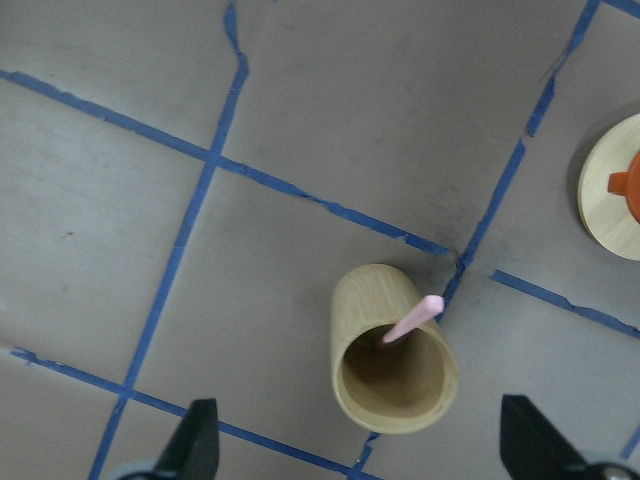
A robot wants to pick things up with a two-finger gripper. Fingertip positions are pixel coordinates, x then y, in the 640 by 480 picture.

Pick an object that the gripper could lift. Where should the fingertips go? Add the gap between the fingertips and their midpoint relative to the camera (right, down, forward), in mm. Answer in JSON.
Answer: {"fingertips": [[320, 373], [448, 323]], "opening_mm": 90, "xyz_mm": [37, 73, 302]}

